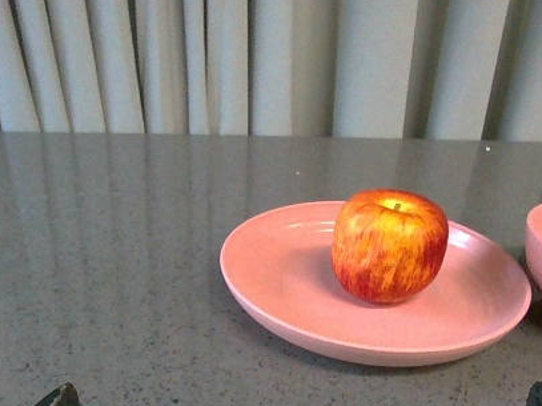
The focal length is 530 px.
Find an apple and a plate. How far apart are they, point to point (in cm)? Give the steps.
Apple: at (389, 246), depth ≈ 30.0 cm
Plate: at (280, 273), depth ≈ 36.9 cm
Offset in the image plane ≈ 5.9 cm
Depth offset = 36.9 - 30.0 = 6.9 cm
Distance = sqrt(offset in the image plane^2 + depth offset^2) = sqrt(5.9^2 + 6.9^2) = 9.1 cm
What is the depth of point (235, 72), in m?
0.67
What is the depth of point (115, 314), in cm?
33.3
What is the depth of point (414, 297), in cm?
34.7
